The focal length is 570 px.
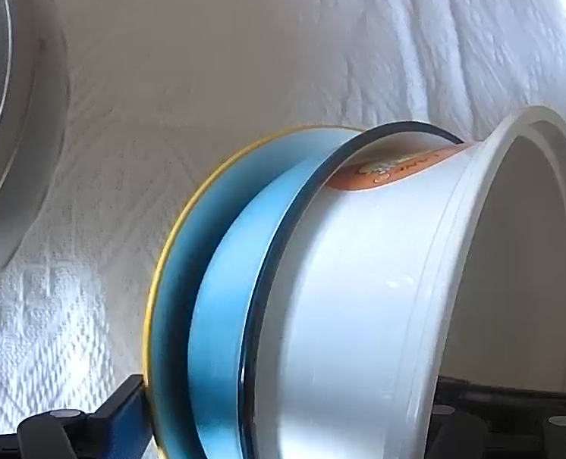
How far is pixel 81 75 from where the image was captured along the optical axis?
21.7 cm

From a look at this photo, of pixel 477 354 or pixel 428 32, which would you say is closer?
pixel 477 354

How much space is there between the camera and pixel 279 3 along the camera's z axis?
0.280 m

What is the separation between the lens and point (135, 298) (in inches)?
8.29

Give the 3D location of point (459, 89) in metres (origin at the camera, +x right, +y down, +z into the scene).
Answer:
(0.111, -0.088, 0.339)

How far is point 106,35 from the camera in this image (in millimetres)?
227

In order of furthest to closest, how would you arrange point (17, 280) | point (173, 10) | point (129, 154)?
point (173, 10) > point (129, 154) > point (17, 280)

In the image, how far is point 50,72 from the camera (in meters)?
0.161

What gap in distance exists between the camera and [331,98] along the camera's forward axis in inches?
11.11

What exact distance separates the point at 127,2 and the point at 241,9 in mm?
59

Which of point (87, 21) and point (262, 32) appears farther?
point (262, 32)

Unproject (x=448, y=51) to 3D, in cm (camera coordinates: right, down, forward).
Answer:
(10.7, -11.4, 34.3)

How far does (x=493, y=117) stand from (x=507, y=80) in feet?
0.143

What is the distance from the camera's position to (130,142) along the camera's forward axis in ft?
0.731

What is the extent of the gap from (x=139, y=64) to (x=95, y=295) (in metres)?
0.101

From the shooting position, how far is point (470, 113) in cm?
33.8

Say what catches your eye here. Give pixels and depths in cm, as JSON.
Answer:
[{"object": "white cloth", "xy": [217, 0], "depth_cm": 26.0}]
